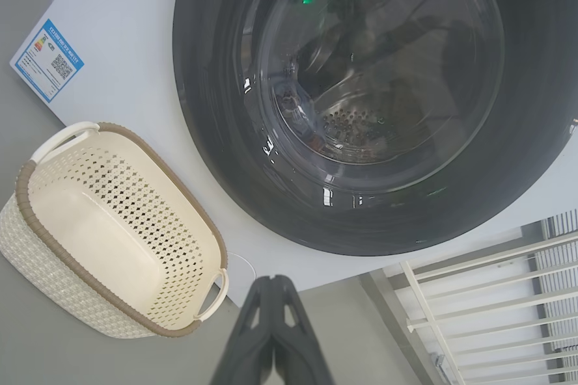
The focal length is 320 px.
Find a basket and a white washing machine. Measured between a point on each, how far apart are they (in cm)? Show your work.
Basket: pixel (109, 236), depth ≈ 51.7 cm
White washing machine: pixel (377, 129), depth ≈ 44.2 cm
Gap in the image plane ≈ 44.2 cm
Depth gap = 51.7 - 44.2 = 7.5 cm
Straight-line distance = √(gap in the image plane² + depth gap²) = √(44.2² + 7.5²) = 44.8 cm
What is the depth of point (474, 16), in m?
0.326
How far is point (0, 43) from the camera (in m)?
0.443
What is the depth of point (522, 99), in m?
0.341
